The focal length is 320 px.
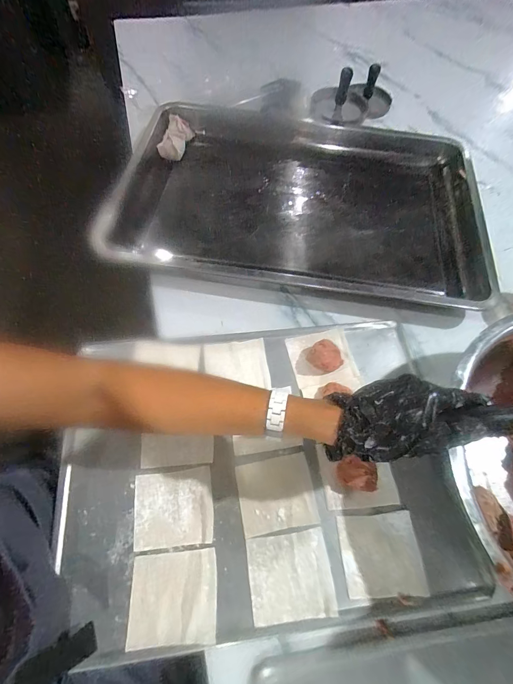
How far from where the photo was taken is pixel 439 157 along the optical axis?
616 millimetres

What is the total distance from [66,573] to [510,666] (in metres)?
0.442

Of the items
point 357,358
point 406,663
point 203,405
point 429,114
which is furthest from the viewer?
point 429,114

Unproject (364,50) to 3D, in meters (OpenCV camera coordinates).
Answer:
(0.283, -0.766, 0.850)

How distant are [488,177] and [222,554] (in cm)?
75.8

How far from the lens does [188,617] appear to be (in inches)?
12.43

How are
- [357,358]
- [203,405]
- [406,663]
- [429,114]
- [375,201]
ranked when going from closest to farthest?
[203,405] < [406,663] < [357,358] < [375,201] < [429,114]

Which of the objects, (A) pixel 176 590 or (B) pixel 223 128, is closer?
(A) pixel 176 590

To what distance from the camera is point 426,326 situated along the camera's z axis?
47.8 cm

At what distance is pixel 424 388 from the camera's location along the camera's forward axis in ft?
0.901

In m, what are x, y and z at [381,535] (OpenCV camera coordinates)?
(0.137, 0.213, 0.356)

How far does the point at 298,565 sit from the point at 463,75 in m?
1.117

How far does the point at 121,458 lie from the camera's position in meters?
0.390

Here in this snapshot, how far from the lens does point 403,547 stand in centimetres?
35.1

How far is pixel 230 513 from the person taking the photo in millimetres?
361

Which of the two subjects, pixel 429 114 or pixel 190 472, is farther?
pixel 429 114

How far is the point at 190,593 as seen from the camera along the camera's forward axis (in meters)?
0.325

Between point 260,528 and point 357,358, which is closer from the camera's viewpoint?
point 260,528

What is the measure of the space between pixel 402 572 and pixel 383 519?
0.050m

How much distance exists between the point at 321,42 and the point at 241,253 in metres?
0.713

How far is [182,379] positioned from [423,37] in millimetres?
1113

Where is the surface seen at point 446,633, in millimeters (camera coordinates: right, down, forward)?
(187, 288, 319)

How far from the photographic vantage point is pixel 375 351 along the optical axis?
0.460 metres
